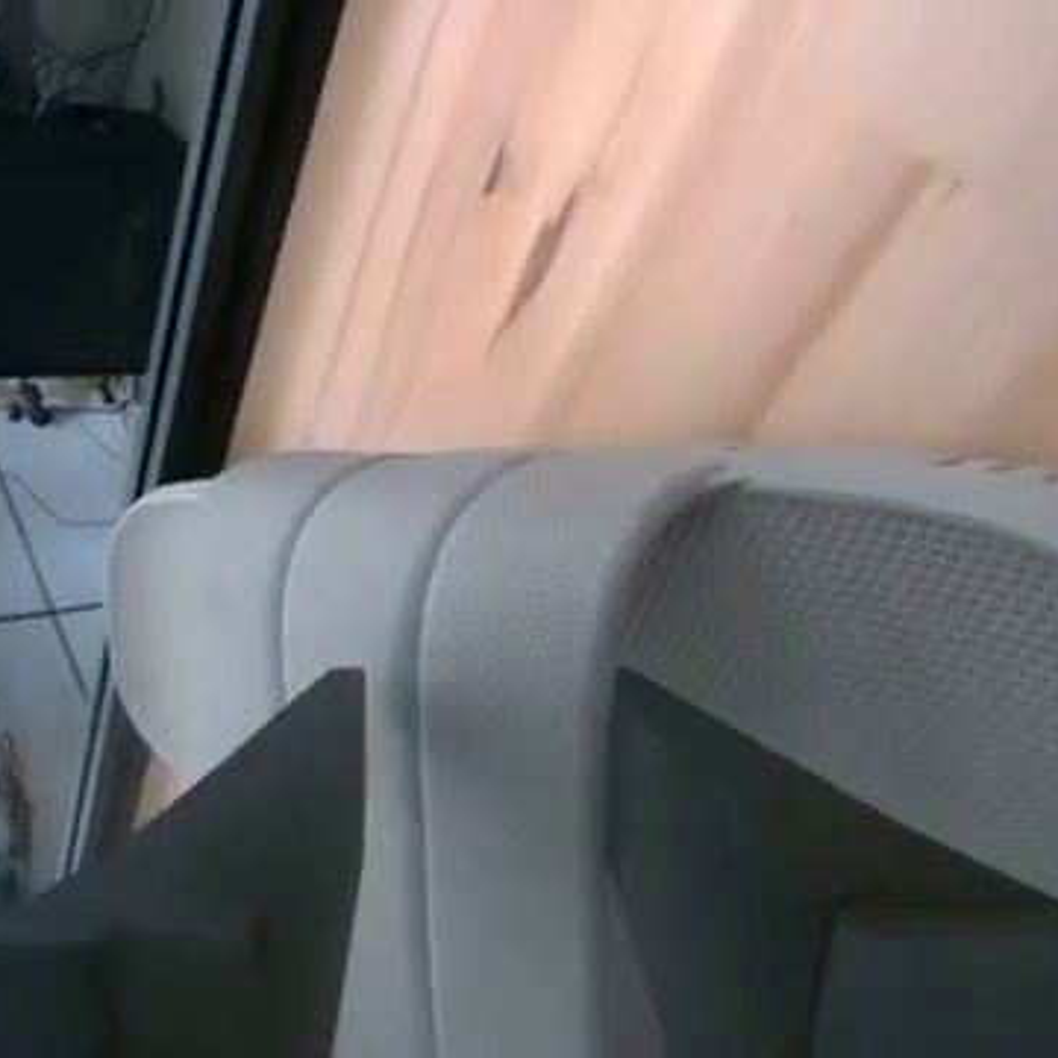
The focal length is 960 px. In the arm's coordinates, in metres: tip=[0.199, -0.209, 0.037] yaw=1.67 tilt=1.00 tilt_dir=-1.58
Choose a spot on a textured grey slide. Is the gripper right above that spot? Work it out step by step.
Textured grey slide: at (1000, 642)
Where the gripper would land: (491, 696)
Gap right in the image ≈ 0.037 m
Gap up in the image ≈ 0.012 m
Image right, in the arm's axes = (cos(yaw), sin(yaw)) = (cos(1.67), sin(1.67)) = (-0.099, 0.995)
Image up, in the arm's axes = (-sin(yaw), cos(yaw)) = (-0.995, -0.099)
Move = gap right * image right + gap up * image up = 0.037 * (-0.099, 0.995) + 0.012 * (-0.995, -0.099) = (-0.016, 0.036) m
Target = tip + move = (0.199, -0.209) + (-0.016, 0.036) = (0.183, -0.173) m
Distance to move = sqrt((-0.016)^2 + 0.036^2) = 0.039 m
Lined up (within 0.02 m)? 0.039 >= 0.02, so no
